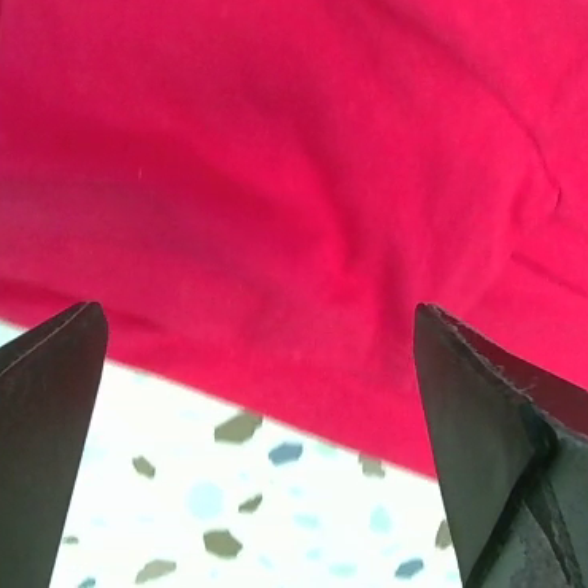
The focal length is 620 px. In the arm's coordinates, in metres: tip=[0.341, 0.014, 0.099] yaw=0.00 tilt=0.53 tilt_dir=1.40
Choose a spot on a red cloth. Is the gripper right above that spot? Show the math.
Red cloth: pixel (258, 88)
Where the gripper would land: (242, 204)
Error right in the picture ~ 0.006 m
Error up in the picture ~ 0.043 m
Picture right, in the arm's axes = (cos(yaw), sin(yaw)) = (cos(0.00), sin(0.00)) = (1.000, 0.000)
Picture up, in the arm's axes = (-sin(yaw), cos(yaw)) = (0.000, 1.000)
Move = error right * picture right + error up * picture up = 0.006 * (1.000, 0.000) + 0.043 * (0.000, 1.000) = (0.006, 0.043) m
Goal = tip + move = (0.341, 0.014) + (0.006, 0.043) = (0.347, 0.057) m
Distance to move = sqrt(0.006**2 + 0.043**2) = 0.043 m
Lined up (within 0.02 m)? 0.043 >= 0.02, so no
